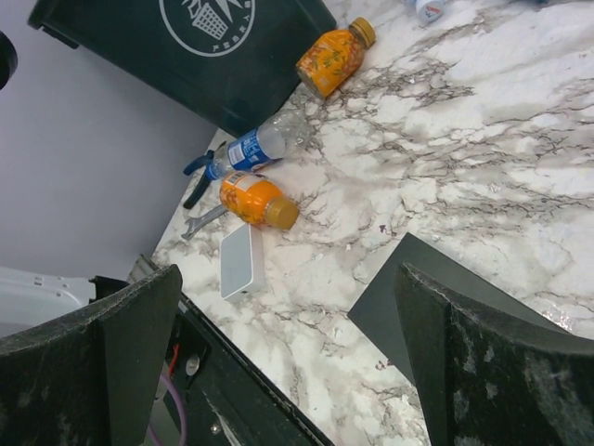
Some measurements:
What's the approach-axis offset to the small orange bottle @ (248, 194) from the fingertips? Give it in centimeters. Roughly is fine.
27
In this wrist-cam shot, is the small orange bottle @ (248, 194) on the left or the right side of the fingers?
left
